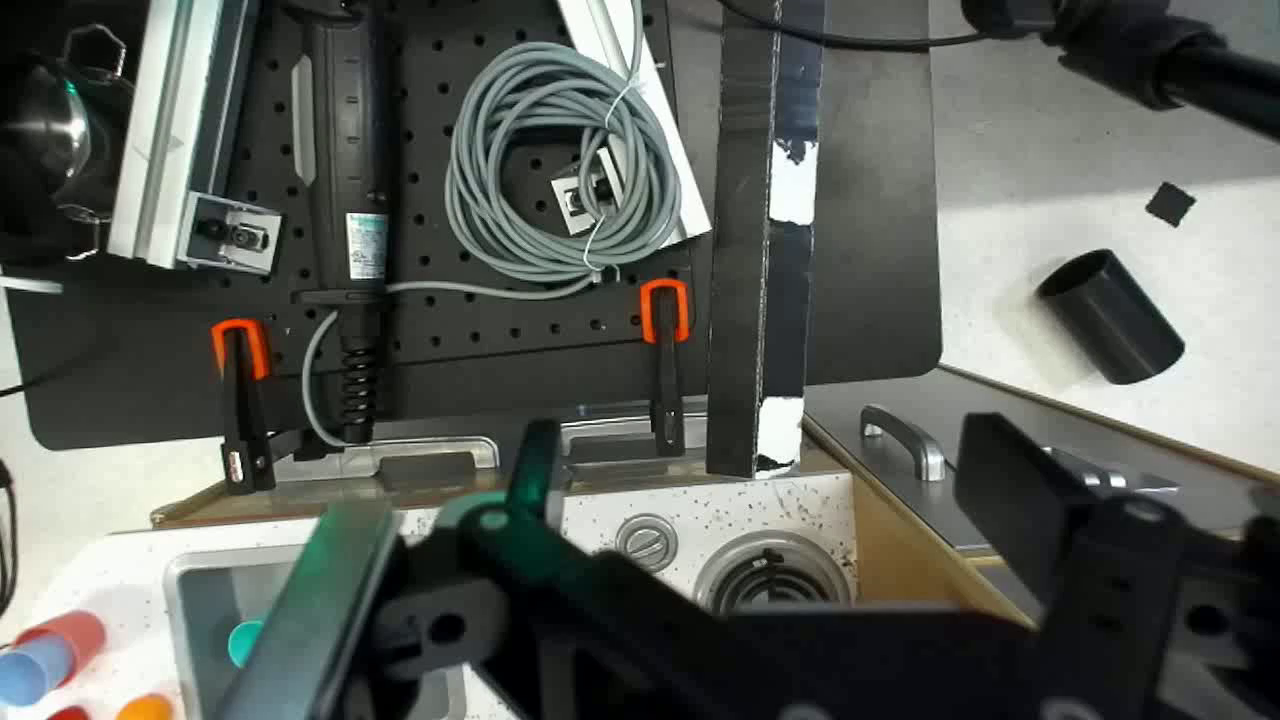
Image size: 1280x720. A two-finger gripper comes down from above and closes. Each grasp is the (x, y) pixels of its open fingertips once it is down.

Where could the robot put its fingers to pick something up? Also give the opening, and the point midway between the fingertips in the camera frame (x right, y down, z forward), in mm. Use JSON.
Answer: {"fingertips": [[210, 406], [300, 391]], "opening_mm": 60, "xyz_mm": [-241, 25, 462]}

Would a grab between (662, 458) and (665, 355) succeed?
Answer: No

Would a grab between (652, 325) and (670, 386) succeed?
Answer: No

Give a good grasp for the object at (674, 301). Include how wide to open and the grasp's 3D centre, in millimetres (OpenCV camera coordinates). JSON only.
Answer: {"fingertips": [[635, 364], [694, 363]], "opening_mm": 37, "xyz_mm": [17, 3, 459]}

